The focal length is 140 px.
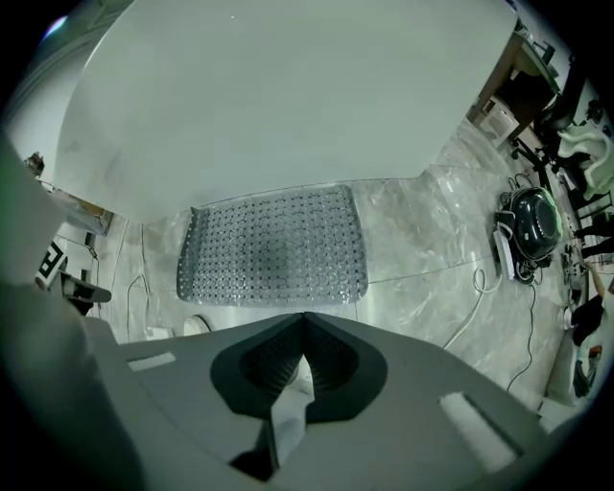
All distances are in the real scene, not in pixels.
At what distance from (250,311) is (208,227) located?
1.112ft

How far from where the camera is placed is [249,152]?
30.7 cm

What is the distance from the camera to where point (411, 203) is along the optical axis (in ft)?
1.33

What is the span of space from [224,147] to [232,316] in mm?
478

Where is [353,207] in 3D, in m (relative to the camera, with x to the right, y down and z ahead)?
(0.143, -0.105, 0.415)

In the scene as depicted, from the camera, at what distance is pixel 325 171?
0.40 meters

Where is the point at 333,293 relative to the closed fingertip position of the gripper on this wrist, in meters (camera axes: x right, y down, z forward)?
(0.083, 0.087, 0.273)

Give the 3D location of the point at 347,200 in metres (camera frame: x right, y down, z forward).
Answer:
(0.129, -0.128, 0.424)

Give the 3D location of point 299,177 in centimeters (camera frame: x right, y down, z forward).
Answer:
(-1.8, -20.0, 42.5)

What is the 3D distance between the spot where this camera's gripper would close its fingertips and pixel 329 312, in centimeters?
31.0

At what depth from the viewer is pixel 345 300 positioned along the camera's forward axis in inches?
14.61

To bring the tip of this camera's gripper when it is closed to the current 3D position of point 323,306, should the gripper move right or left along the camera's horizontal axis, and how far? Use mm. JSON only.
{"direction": "right", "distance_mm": 57}

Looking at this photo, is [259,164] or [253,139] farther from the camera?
[259,164]

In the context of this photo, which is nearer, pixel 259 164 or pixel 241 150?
pixel 241 150

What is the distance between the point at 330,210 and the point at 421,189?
13.50 inches

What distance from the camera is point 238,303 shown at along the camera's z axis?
0.41 m

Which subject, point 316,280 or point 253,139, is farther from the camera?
point 316,280

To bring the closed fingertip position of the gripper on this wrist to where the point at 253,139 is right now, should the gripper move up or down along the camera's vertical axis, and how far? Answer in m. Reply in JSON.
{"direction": "up", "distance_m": 0.280}

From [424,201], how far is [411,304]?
0.34 m

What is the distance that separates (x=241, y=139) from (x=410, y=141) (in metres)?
0.41

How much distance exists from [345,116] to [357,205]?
253 mm

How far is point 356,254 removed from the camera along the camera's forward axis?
387mm

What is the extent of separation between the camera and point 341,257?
39.6 cm

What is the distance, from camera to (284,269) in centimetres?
41.1

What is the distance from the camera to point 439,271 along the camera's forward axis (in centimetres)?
34.9
